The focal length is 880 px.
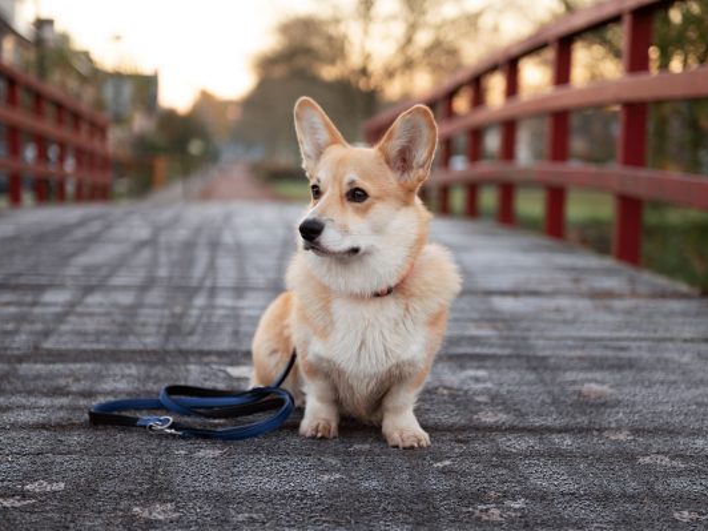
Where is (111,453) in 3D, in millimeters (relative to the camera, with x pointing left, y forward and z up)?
(578, 2094, -447)

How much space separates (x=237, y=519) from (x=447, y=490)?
18.5 inches

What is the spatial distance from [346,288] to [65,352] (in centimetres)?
117

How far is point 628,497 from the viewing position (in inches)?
73.6

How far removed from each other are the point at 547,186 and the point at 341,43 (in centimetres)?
2193

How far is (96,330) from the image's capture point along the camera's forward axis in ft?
11.0

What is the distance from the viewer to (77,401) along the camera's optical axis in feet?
8.23

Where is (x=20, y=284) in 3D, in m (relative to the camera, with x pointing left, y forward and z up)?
(1.57, 4.15, -0.09)

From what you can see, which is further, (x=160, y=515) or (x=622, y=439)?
(x=622, y=439)

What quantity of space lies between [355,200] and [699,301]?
223cm

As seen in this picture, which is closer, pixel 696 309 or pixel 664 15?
pixel 696 309

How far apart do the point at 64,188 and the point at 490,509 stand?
11626 mm

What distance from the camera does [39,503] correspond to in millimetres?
1773

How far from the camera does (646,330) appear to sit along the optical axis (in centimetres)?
352

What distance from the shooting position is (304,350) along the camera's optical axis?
2412mm

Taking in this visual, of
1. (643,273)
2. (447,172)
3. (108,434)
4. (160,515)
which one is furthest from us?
(447,172)

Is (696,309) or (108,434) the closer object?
(108,434)

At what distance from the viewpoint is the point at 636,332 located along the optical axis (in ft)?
11.5

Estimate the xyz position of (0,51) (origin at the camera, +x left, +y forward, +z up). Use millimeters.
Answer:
(4680, 11667, 2838)

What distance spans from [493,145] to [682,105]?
45738 millimetres

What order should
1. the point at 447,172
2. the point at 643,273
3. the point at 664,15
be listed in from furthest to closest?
the point at 447,172 > the point at 664,15 > the point at 643,273

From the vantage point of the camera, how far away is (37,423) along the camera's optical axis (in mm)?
2283

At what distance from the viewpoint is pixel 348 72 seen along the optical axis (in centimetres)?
2794
